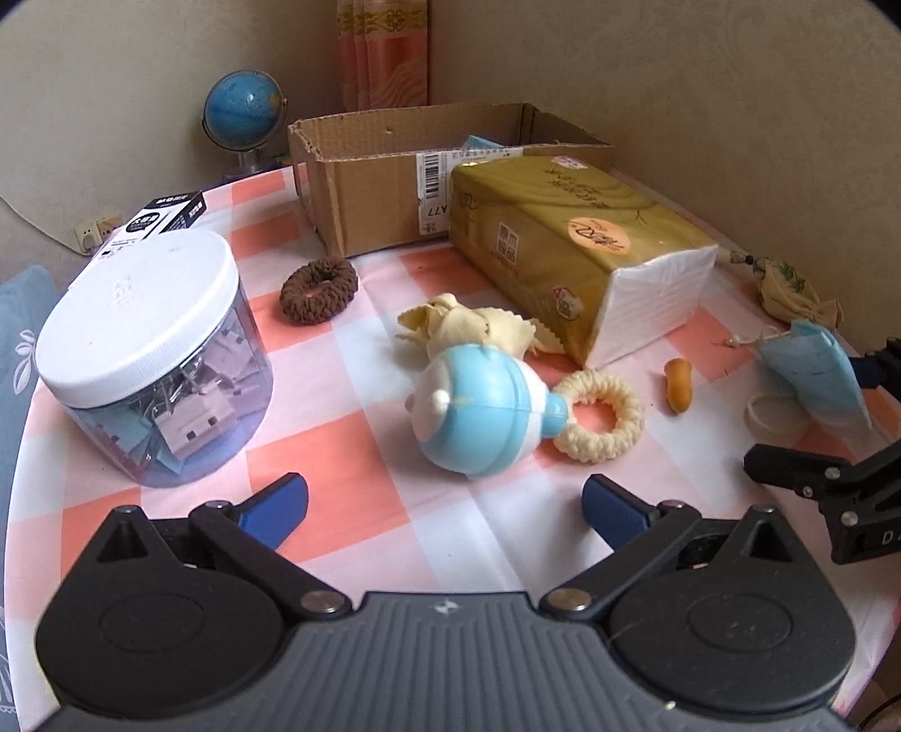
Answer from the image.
- Would moving the globe a bit to the right, as the camera sees it, bring it sideways closer to the gold tissue pack?
A) yes
B) no
- A
- Treating the image as a 2D array with row 0 at the bottom, is the globe in a higher-numbered row than the gold tissue pack?
A) yes
B) no
- A
- If you kept only the pixel columns with index below width / 2, would the globe still be visible?
A) no
B) yes
- B
- Sliding the brown scrunchie straight sideways in the image until it meets the gold tissue pack, which direction would it travel: left or right?
A) right
B) left
- A
- First claim: the gold tissue pack is nearer the camera than the white lid. Second claim: the white lid is nearer the camera than the gold tissue pack. Which is false, the second claim or the first claim?
A) the first claim
B) the second claim
- A
